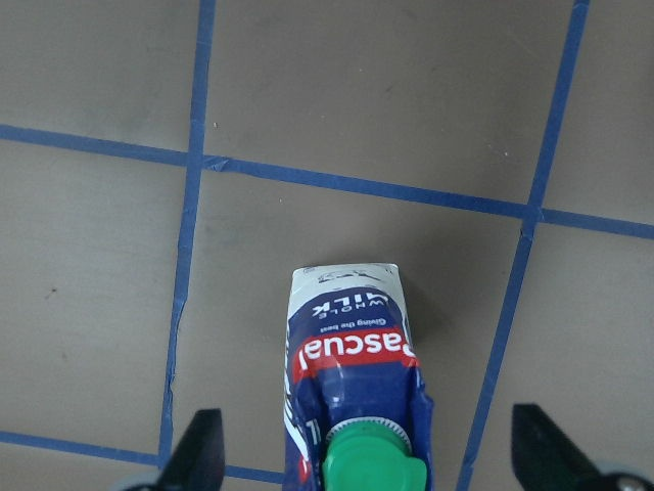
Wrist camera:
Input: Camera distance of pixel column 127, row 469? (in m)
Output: 0.380
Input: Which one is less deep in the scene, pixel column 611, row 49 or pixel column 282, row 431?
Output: pixel column 611, row 49
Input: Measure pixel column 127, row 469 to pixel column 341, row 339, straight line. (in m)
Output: 0.296
